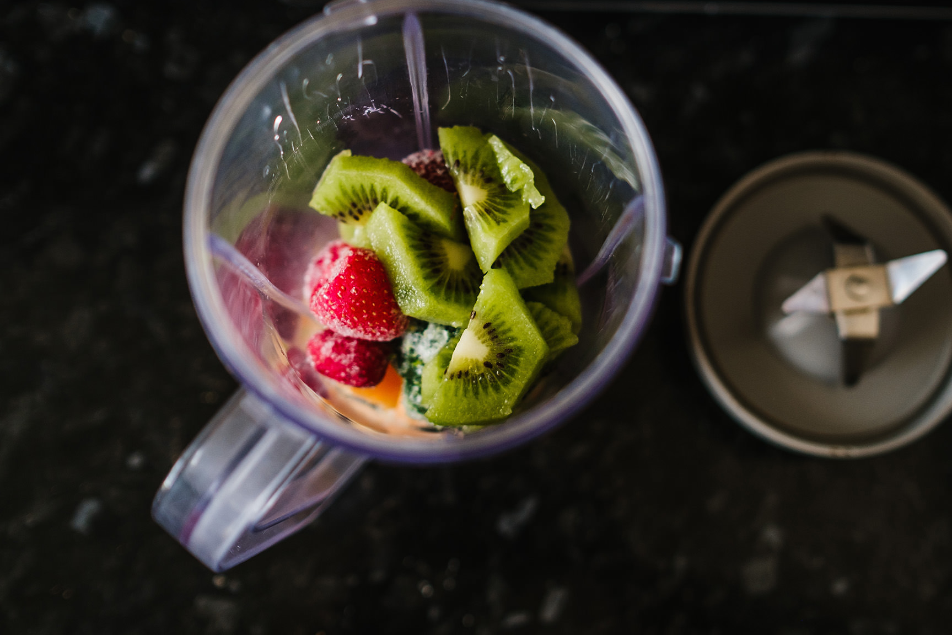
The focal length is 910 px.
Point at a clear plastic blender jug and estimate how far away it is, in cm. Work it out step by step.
Location: (277, 235)
Edges: (166, 527), (550, 28)
Size in pixels = √((550 - 166)² + (527 - 28)²) = 630 px
Physical size ≈ 19.2 cm
Distance from the camera = focal length × physical size / size in pixels = 910 × 19.2 / 630 = 27.7 cm
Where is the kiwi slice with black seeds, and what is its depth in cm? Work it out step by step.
Location: (387, 188)
Edges: (318, 178), (458, 211)
Size in pixels = √((458 - 318)² + (211 - 178)²) = 144 px
Physical size ≈ 4.2 cm
Distance from the camera = focal length × physical size / size in pixels = 910 × 4.2 / 144 = 26.5 cm
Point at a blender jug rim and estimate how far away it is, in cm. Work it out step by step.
Location: (206, 263)
Edges: (209, 117), (633, 346)
Size in pixels = √((633 - 209)² + (346 - 117)²) = 482 px
Physical size ≈ 13.2 cm
Distance from the camera = focal length × physical size / size in pixels = 910 × 13.2 / 482 = 24.9 cm
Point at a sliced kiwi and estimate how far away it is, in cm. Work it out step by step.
Location: (485, 359)
Edges: (447, 424), (519, 293)
Size in pixels = √((519 - 447)² + (424 - 293)²) = 149 px
Physical size ≈ 4.2 cm
Distance from the camera = focal length × physical size / size in pixels = 910 × 4.2 / 149 = 25.7 cm
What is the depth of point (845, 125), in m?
0.399
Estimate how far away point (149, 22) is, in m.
0.378
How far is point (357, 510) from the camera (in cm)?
36.2
